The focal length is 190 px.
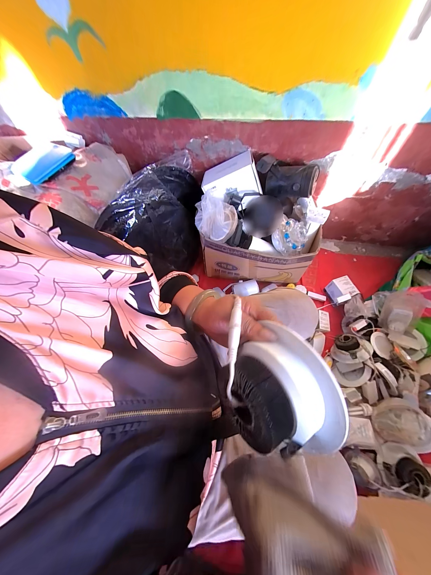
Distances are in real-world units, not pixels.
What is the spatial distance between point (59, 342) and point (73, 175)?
0.836 metres

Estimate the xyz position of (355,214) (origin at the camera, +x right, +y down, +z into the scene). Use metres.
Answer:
(0.623, -0.325, 0.834)

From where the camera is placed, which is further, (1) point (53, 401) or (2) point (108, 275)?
(2) point (108, 275)

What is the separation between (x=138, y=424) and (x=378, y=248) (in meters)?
1.259

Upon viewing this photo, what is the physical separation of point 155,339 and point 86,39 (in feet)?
3.115

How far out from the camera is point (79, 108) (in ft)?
2.412

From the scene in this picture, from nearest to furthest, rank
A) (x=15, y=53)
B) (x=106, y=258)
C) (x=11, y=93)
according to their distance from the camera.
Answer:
(x=106, y=258)
(x=15, y=53)
(x=11, y=93)

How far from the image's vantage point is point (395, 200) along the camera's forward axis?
751 mm

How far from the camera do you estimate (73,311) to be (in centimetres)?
17.0

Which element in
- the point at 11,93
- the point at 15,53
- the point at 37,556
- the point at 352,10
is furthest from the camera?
the point at 11,93

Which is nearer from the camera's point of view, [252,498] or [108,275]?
[252,498]

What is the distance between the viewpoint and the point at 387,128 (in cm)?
55.7

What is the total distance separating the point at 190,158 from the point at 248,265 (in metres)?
0.500

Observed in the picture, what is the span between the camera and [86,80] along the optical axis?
67.5 centimetres

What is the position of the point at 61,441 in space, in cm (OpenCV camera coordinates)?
(-10.7, 10.7, 13.1)

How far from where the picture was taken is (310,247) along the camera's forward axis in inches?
26.76

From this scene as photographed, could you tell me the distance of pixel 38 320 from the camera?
0.476ft

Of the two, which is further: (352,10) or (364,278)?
(364,278)

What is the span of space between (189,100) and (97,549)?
950mm

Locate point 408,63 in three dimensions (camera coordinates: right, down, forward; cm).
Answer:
(46.2, -53.4, 44.8)

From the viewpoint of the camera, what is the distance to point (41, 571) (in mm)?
111

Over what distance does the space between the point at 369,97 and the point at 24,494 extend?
3.004ft

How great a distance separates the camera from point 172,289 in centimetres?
31.7
